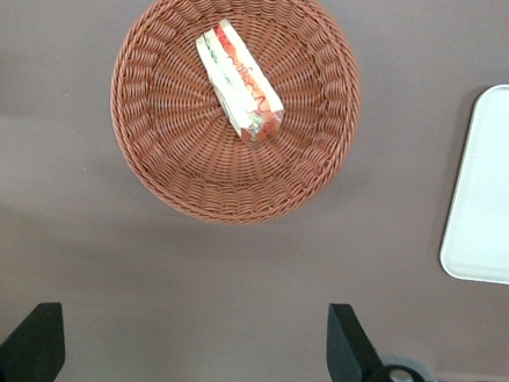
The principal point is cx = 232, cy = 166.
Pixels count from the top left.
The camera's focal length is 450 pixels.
Prompt: Report the vector from the camera to the small triangular wedge sandwich as three numbers in millimetres, with axes x right, y down, z forward.
Response: (7, -90, 478)

